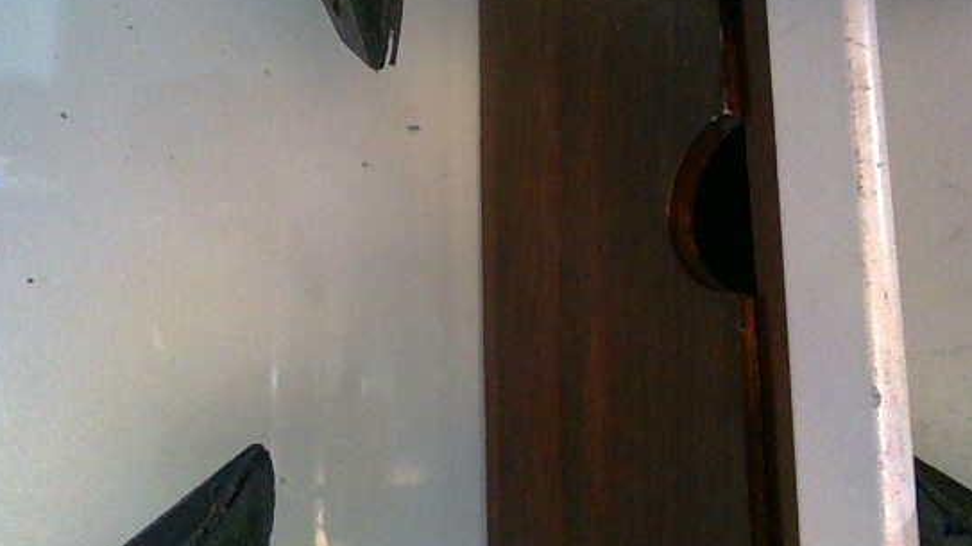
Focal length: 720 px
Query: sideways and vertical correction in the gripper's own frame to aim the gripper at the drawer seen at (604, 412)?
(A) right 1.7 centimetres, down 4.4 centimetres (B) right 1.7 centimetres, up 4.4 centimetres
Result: (A)
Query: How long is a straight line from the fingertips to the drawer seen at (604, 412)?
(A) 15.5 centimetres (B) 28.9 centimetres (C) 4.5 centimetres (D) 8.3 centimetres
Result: (D)
